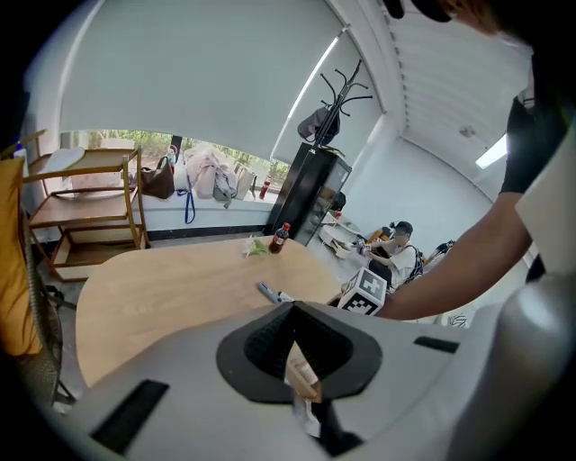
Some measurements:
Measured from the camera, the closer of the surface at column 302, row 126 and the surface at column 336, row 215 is the surface at column 302, row 126.
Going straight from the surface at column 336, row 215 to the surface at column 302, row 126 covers 146 cm.
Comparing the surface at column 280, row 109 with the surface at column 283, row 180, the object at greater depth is the surface at column 283, row 180.
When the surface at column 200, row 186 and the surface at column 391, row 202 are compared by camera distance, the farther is the surface at column 391, row 202.
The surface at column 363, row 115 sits 154 cm from the camera.
